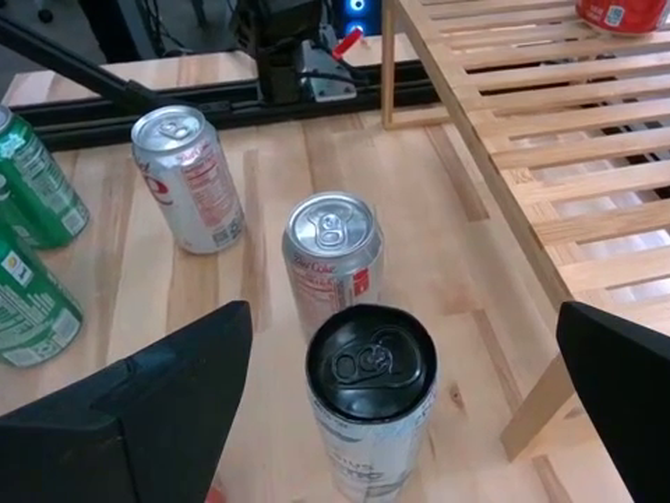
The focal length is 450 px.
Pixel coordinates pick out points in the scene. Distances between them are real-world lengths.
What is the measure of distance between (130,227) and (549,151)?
38.7cm

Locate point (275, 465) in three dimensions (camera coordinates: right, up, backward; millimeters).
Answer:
(-39, -145, -312)

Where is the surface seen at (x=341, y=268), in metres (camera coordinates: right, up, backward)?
(0.004, -0.010, -0.273)

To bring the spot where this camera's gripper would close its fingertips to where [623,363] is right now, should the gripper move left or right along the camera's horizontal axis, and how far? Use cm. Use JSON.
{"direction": "right", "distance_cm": 3.3}

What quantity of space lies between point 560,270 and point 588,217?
0.04 m

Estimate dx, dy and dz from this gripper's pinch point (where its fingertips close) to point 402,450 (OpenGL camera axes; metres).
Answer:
(0.010, -0.070, -0.091)

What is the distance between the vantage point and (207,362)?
3.32 inches

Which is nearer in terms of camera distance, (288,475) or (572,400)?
(572,400)

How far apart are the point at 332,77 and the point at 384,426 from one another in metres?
0.48

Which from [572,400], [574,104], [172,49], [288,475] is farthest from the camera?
[172,49]

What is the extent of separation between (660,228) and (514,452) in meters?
0.17

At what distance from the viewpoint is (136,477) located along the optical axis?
0.07 m

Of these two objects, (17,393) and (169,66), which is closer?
(17,393)

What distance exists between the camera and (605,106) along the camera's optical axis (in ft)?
0.88

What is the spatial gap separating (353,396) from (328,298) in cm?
11.5

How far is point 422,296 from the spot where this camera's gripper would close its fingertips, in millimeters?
286

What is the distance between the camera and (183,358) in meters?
0.08

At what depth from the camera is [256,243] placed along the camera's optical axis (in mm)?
438

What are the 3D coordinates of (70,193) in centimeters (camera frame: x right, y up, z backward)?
(-24.1, 5.3, -43.6)

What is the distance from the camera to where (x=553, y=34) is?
1.071 feet

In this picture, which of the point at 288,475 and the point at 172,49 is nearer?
the point at 288,475

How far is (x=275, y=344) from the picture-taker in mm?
370

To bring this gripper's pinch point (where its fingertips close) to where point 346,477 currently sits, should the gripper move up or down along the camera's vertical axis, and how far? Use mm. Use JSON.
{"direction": "down", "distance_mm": 96}

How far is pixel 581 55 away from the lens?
31.1 cm

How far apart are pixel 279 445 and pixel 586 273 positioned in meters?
0.23

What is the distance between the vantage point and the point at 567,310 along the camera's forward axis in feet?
0.33

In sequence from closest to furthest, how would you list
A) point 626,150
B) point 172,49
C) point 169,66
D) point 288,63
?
1. point 626,150
2. point 288,63
3. point 169,66
4. point 172,49
